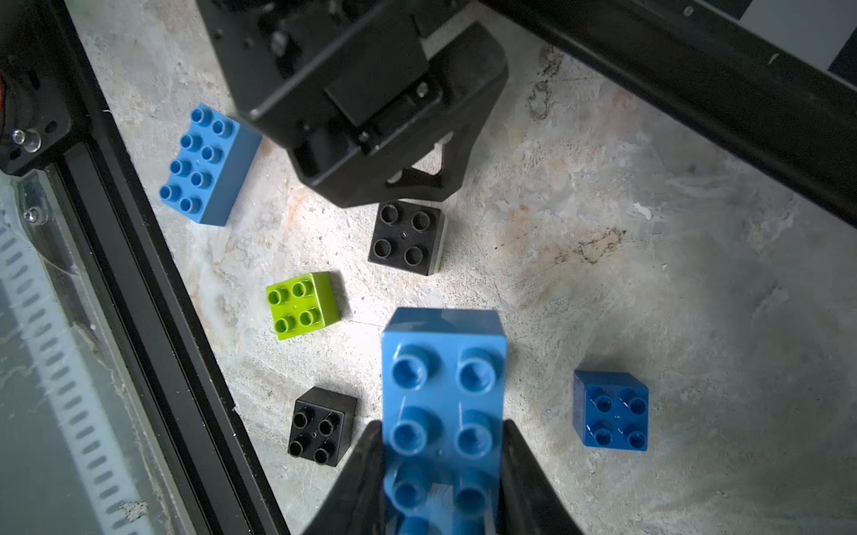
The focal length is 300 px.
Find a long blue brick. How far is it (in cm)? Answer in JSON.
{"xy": [442, 348], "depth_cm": 7.3}
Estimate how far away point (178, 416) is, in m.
0.209
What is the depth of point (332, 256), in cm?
19.1
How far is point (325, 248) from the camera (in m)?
0.192
